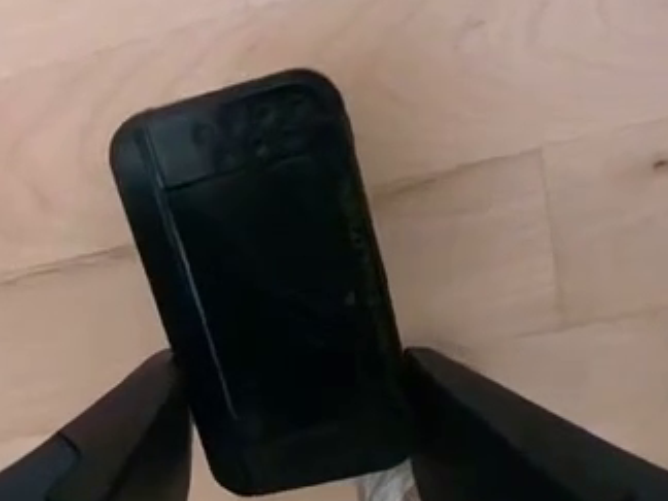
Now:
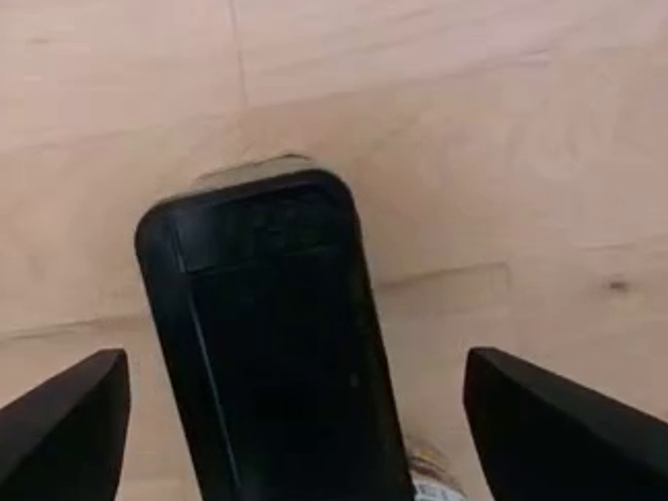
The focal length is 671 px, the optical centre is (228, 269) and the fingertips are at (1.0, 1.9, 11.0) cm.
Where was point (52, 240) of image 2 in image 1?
[56, 169]
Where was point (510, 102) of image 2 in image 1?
out of view
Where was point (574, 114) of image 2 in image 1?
out of view
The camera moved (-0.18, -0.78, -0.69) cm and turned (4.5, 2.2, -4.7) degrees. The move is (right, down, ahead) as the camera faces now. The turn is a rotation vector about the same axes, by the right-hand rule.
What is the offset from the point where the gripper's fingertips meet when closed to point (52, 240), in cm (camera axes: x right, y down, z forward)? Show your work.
Same point in image 1: (56, 169)
Lens distortion: small
With the camera's turn undone = (56, 169) rotated by (-4.5, -2.2, 4.7) degrees = (37, 207)
Parallax in y = 207 − 240 = -33 px
Pixels from centre = 207 − 269 = -62 px
Depth = (focal length × move down − pixels from centre × move ahead) ÷ parallax = (671 × (-0.78) − (-62) × (-0.69)) ÷ (-33) = (-523.38 − 42.78) ÷ (-33) = -566.16 ÷ (-33) = 17.2 cm
Right of the camera = (x − centre x) × depth ÷ focal length = (52 − 228) × 17.2 ÷ 671 = -4.5 cm
Down from the camera = (y − centre y) × depth ÷ focal length = (240 − 269) × 17.2 ÷ 671 = -0.7 cm
From the fingertips = (right, down, depth) − fingertips = (-4.5, -0.7, 17.2) − (1.0, 1.9, 11.0) = (-5.5, -2.6, 6.2) cm
Between the fingers? no
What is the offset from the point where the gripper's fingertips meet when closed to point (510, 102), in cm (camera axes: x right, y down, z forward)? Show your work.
Same point in image 1: out of view, so can't triangulate
Depth ≈ 15.8 cm
Right of the camera = (x − centre x) × depth ÷ focal length = (510 − 228) × 15.8 ÷ 671 = 6.6 cm
Down from the camera = (y − centre y) × depth ÷ focal length = (102 − 269) × 15.8 ÷ 671 = -3.9 cm
From the fingertips = (right, down, depth) − fingertips = (6.6, -3.9, 15.8) − (1.0, 1.9, 11.0) = (5.6, -5.8, 4.8) cm
Between the fingers? no
